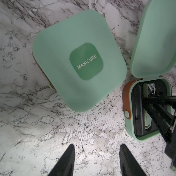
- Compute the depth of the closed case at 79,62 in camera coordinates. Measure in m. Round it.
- 0.13 m
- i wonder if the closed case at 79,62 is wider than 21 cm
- No
